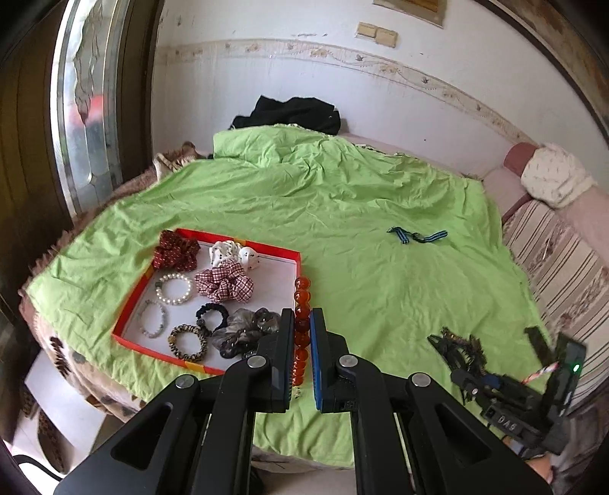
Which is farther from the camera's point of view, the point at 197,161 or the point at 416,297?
the point at 197,161

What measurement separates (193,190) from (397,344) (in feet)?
2.081

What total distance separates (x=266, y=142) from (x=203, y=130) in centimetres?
53.4

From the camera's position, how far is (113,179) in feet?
2.631

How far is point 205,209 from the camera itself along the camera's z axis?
21.03 inches

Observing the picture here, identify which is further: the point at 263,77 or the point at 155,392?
the point at 263,77

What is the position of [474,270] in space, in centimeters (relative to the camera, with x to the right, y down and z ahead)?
(53.6, 5.0, 58.7)

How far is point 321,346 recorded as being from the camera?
0.296 feet

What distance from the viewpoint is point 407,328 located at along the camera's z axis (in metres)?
0.402

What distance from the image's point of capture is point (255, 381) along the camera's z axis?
0.074 m

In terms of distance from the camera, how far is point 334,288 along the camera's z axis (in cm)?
44.8

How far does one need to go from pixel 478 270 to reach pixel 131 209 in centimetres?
101.0

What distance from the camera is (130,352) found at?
0.248m

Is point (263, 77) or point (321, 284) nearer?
point (321, 284)

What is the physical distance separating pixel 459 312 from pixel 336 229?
0.383m

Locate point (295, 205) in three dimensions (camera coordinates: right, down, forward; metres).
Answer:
(-0.021, -0.140, 0.663)

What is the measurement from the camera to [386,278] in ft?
1.623
